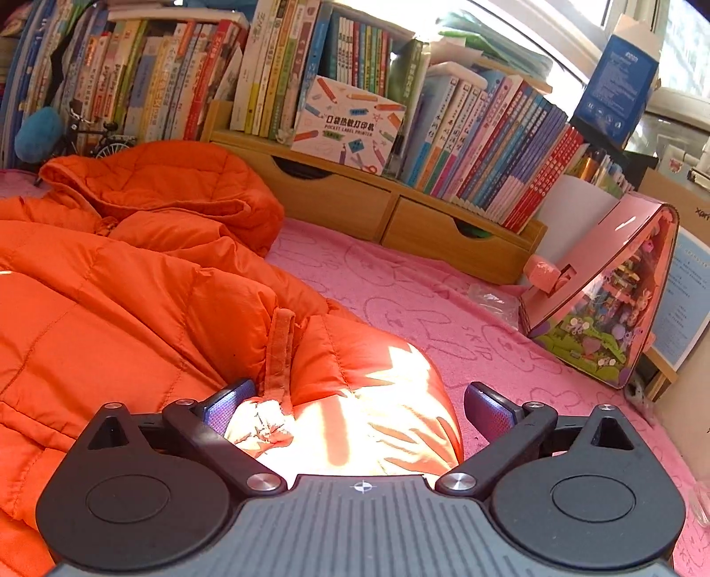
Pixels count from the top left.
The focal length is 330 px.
depth from camera for point column 571, row 190 -> 41 centimeters.
Give an estimate of the distance between point column 382, row 487 and point column 605, row 107. -> 60 centimeters.
What's the distance to the bookshelf at column 444, row 231 from the camera position? -> 42 centimeters.
At what distance from the camera does point column 605, row 107 appear? -> 35 centimeters.
Which has the lower depth value, point column 141, row 389 or point column 327, row 160? -> Point column 141, row 389.
